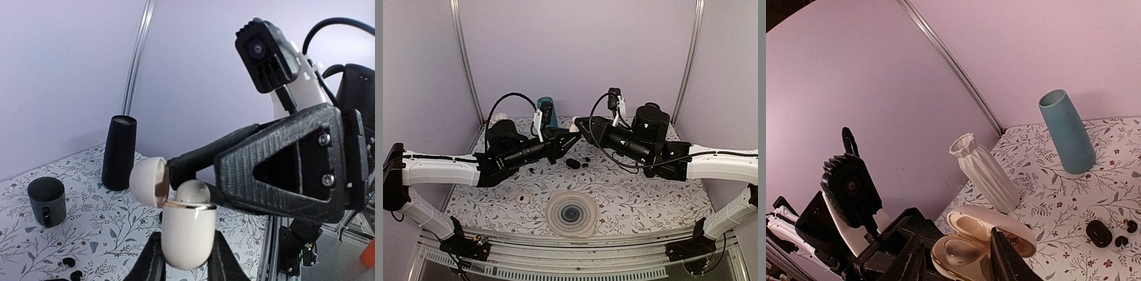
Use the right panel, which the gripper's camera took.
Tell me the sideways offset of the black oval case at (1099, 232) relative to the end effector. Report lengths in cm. It's 27.8cm right.
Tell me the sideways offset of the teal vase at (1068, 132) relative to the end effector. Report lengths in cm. It's 25.3cm right.
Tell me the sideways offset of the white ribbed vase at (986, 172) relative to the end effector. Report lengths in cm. It's 7.5cm right.
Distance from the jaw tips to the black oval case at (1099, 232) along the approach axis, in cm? Roughly 11.8cm ahead of the tips.
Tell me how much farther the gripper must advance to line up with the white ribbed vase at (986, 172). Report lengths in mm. Approximately 318mm.
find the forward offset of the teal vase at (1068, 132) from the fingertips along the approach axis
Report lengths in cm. Still 30.1cm.
